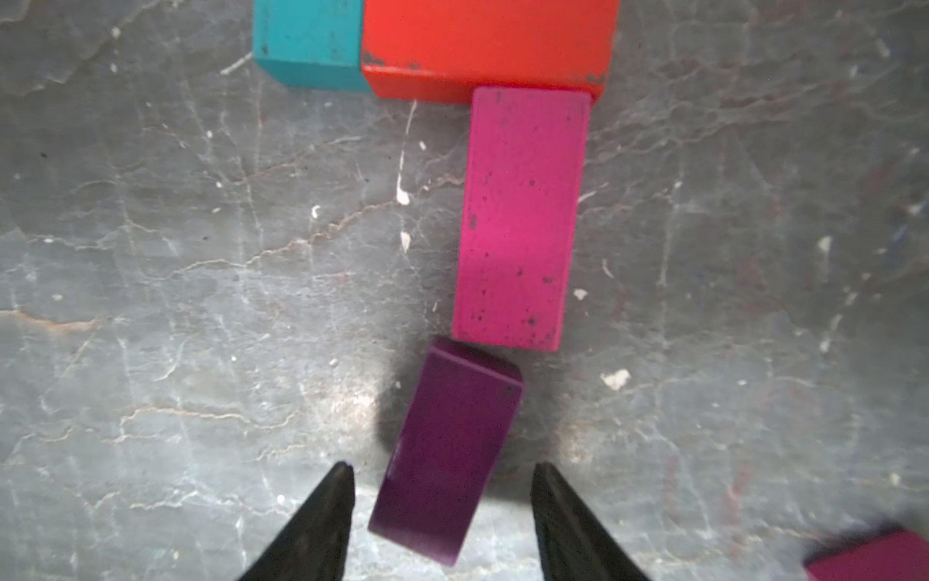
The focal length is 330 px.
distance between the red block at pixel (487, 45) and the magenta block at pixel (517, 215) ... 0.037 m.
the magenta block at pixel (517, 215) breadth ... 0.028 m.
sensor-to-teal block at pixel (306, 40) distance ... 0.081 m.
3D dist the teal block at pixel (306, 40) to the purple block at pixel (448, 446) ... 0.107 m.
